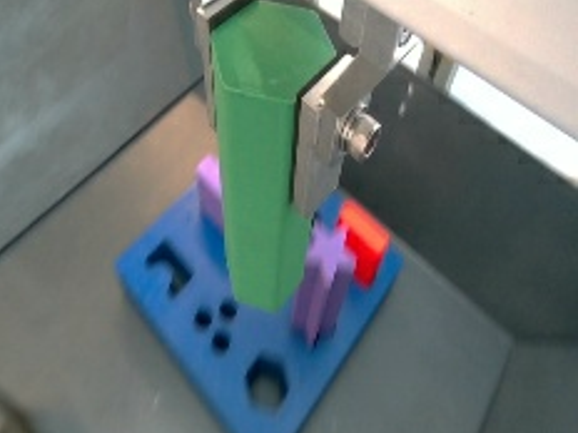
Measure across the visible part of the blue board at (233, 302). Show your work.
True span ~ 23.6 cm
Edge pixels: (138, 242), (337, 369)
Span in the image = sqrt((337 - 138)**2 + (369 - 242)**2) = 236 px
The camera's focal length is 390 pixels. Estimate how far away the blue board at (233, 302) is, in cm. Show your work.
Distance from the camera = focal length * true span / span in the image = 390 * 23.6 / 236 = 39.0 cm
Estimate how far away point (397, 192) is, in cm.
47.9
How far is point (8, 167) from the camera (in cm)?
48.3
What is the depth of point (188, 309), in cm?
40.2
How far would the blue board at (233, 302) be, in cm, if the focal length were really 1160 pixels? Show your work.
Distance from the camera = focal length * true span / span in the image = 1160 * 23.6 / 236 = 116.0 cm
